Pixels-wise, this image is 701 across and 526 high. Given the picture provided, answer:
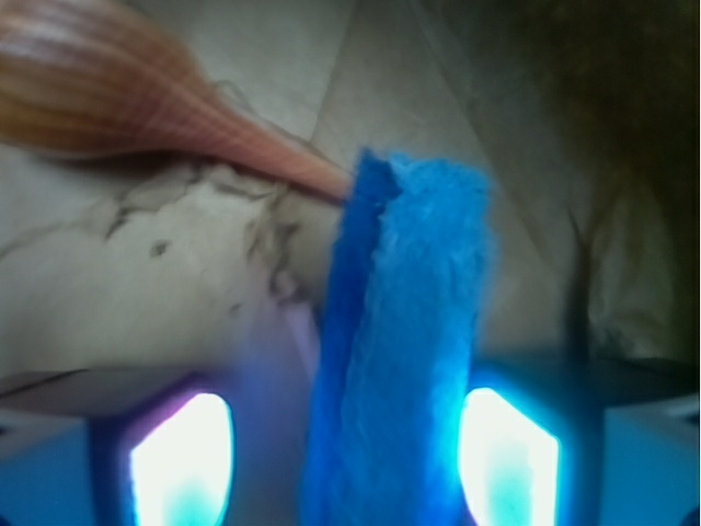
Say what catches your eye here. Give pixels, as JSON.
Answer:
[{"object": "orange spiral shell", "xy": [133, 99]}]

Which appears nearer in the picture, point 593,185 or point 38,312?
point 38,312

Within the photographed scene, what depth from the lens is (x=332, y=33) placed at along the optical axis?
0.235 feet

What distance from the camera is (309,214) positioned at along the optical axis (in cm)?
7.1

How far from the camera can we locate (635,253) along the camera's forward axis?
0.268 feet

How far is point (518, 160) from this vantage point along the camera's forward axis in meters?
0.084

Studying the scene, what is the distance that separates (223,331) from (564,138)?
0.089m

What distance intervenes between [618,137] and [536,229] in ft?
0.100

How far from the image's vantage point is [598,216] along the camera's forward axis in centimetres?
8.4

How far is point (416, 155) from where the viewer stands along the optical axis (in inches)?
2.97

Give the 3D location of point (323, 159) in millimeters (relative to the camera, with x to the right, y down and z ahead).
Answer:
(-2, -21, 70)

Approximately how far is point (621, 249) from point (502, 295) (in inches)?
1.28

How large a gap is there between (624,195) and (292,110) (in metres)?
0.081

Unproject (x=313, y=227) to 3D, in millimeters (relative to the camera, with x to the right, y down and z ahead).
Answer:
(-4, -8, 72)

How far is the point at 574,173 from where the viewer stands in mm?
84

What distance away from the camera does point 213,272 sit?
0.067 meters
